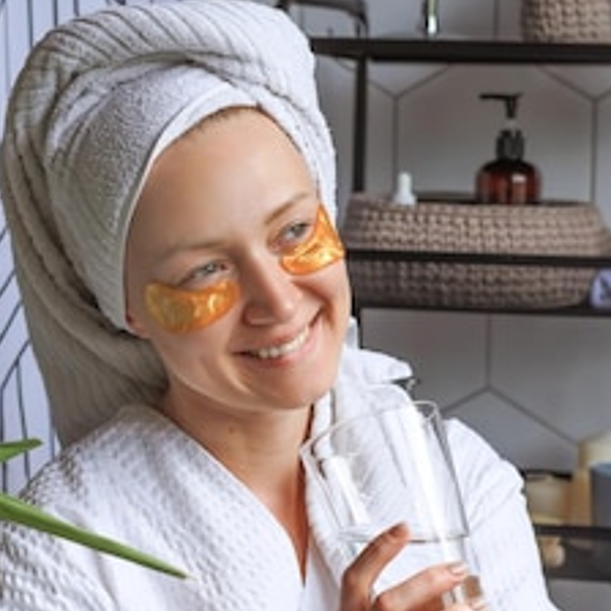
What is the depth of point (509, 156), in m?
2.672
